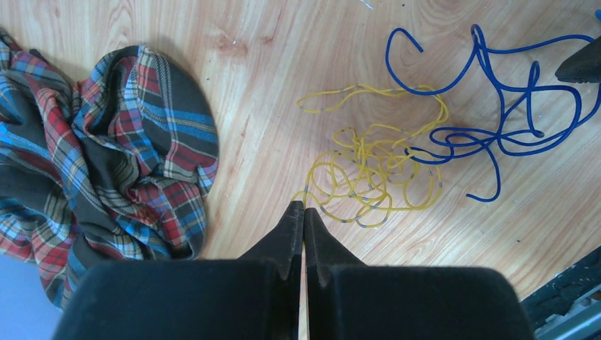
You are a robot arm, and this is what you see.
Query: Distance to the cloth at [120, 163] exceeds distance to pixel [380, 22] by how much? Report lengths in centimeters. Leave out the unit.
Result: 7.1
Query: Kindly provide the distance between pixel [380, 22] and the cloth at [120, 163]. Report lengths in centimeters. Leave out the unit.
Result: 22.9
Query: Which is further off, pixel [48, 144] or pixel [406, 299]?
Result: pixel [48, 144]
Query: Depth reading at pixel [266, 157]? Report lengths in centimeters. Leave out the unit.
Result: 25.2
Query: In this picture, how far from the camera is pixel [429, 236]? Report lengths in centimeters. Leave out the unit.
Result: 23.2
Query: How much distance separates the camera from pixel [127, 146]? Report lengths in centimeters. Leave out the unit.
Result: 25.8
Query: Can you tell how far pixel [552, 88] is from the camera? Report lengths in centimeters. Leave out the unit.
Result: 16.9
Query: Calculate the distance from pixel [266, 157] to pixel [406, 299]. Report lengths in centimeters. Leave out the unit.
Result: 22.6
